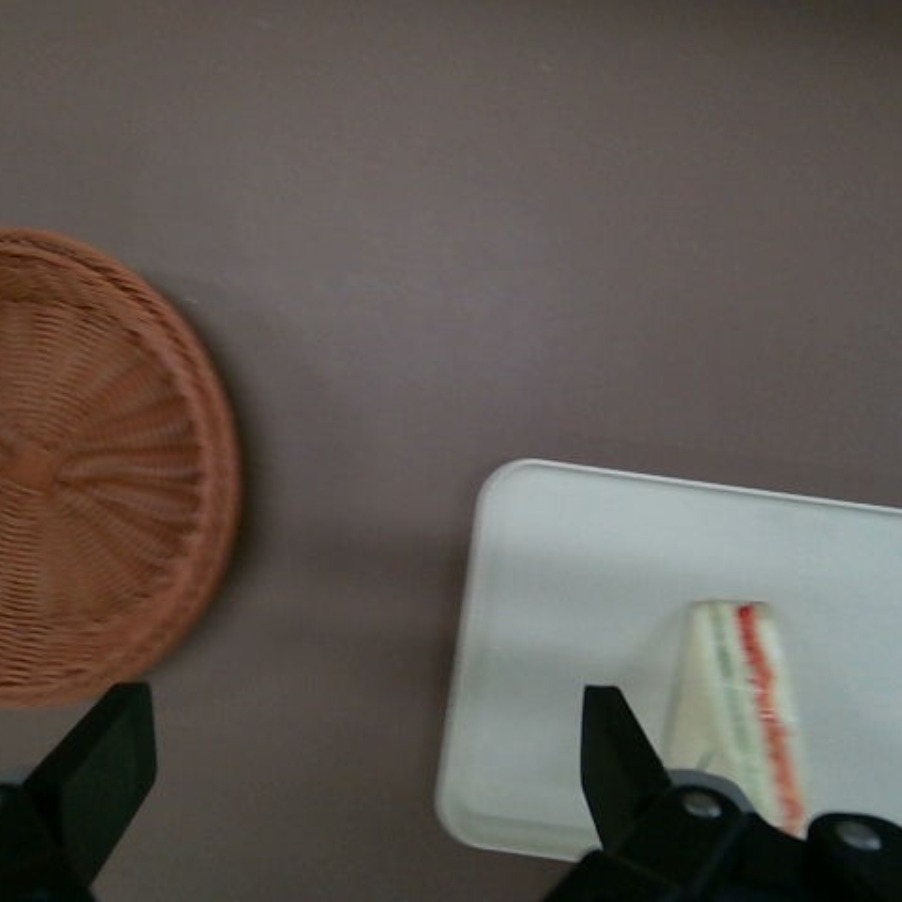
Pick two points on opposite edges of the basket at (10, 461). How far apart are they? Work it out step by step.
Real size ≈ 28.9 cm
Opposite edges: (31, 232), (31, 705)
Size in the image = 705 − 232 = 473 px
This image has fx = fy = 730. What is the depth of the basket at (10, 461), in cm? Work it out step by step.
Distance from the camera = focal length × real size ÷ size in the image = 730 × 28.9 ÷ 473 = 44.6 cm
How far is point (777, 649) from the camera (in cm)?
45.5
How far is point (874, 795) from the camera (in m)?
0.482
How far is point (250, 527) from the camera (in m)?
0.490
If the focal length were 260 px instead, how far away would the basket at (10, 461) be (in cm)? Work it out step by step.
Distance from the camera = focal length × real size ÷ size in the image = 260 × 28.9 ÷ 473 = 15.9 cm
